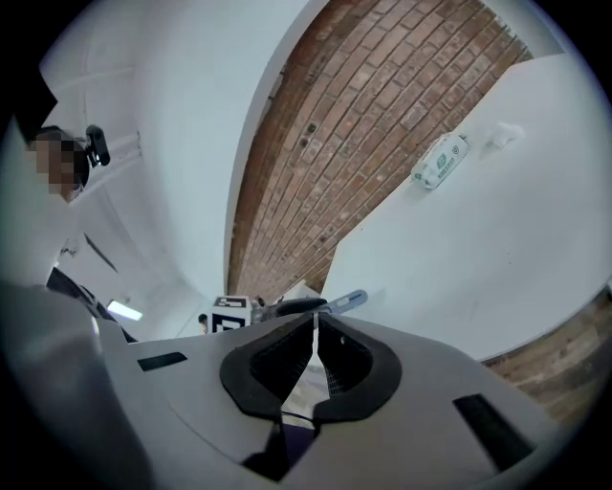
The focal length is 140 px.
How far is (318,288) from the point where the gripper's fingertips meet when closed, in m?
1.136

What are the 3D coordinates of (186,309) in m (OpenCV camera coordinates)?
(-3.340, 1.779, 2.945)

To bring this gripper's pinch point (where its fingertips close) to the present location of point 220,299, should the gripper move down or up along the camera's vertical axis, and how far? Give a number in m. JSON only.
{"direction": "down", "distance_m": 0.039}

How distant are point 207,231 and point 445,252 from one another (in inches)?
53.66

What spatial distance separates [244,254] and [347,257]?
3.447 feet

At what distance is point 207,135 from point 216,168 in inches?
6.84

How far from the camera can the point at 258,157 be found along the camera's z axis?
2.131 feet

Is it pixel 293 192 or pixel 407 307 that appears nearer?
pixel 407 307

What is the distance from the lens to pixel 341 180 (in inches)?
23.64

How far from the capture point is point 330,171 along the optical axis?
0.594m

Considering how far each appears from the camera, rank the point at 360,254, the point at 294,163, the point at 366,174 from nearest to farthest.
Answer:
the point at 360,254, the point at 366,174, the point at 294,163

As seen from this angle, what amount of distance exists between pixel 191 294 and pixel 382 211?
4.676 m

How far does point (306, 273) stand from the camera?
1.110 metres

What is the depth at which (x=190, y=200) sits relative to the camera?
2.795ft

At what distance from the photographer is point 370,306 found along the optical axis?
28.3 cm

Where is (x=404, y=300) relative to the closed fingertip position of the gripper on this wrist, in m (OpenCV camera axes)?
(0.169, 0.048, 0.109)

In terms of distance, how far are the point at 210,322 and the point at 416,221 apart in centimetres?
45.2

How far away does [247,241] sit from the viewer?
113.1 cm

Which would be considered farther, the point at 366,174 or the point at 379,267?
the point at 366,174

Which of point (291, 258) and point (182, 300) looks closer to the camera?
point (291, 258)

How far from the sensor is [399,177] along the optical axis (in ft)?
1.657

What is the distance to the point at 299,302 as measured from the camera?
0.275 meters

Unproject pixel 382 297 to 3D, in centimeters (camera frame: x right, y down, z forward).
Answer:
(14.6, 11.2, 27.3)

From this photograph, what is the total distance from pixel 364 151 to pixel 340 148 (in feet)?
0.317

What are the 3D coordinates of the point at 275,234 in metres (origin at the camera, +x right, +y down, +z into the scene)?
(-0.243, -0.056, 0.962)

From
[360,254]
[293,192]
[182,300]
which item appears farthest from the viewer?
[182,300]

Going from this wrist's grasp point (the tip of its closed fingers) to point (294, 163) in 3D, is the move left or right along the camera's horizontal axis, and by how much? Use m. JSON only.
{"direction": "left", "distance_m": 0.075}
